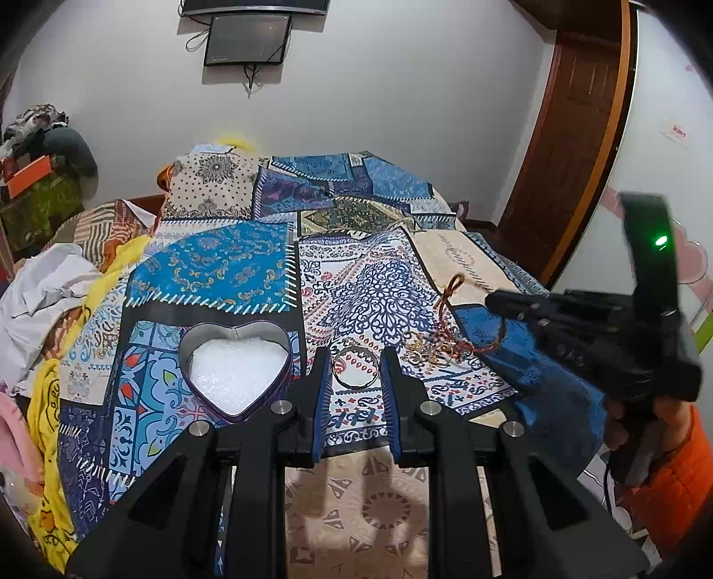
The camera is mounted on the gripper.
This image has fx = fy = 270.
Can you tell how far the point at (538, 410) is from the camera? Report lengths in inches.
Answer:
6.3 in
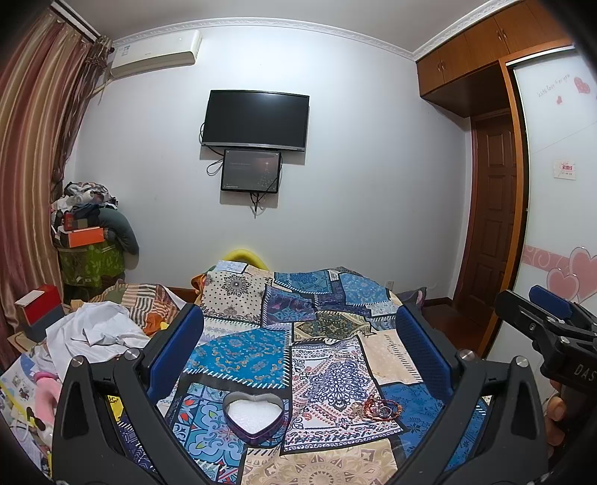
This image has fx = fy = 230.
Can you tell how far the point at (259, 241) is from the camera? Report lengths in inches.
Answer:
65.2 in
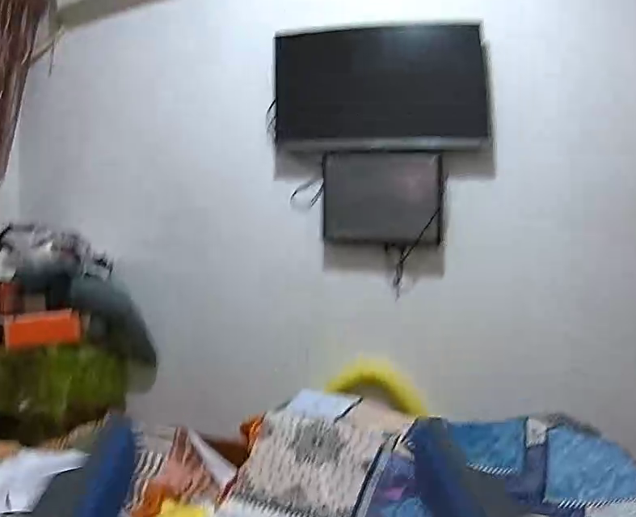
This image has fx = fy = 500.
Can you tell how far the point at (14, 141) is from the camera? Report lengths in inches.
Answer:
82.9 in
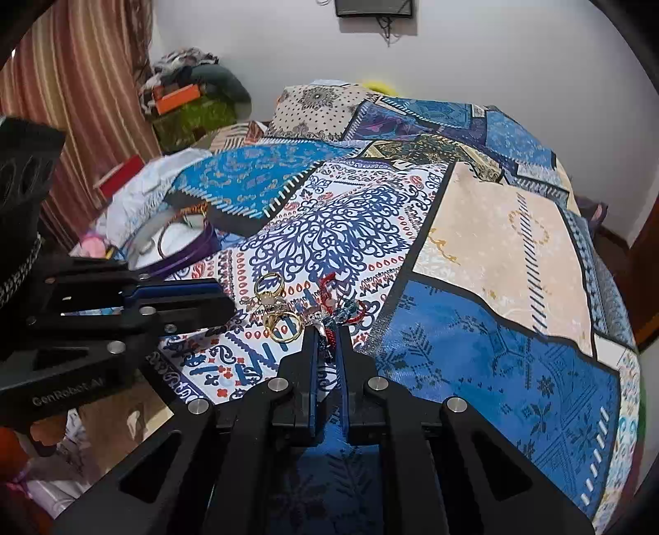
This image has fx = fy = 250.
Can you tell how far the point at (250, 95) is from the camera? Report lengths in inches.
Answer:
54.9 in
